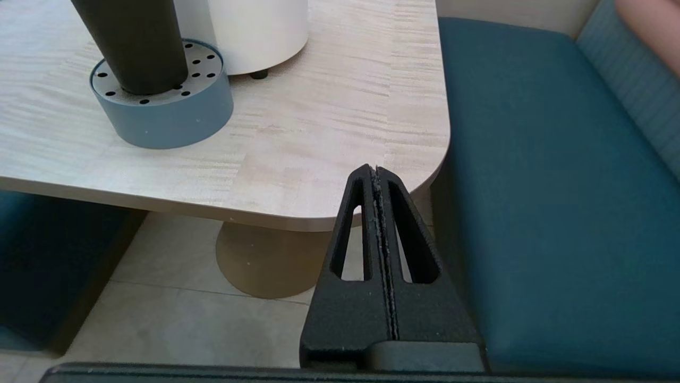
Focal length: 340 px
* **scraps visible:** no
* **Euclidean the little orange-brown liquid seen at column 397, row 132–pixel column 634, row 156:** not visible
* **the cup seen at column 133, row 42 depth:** 27.1 centimeters
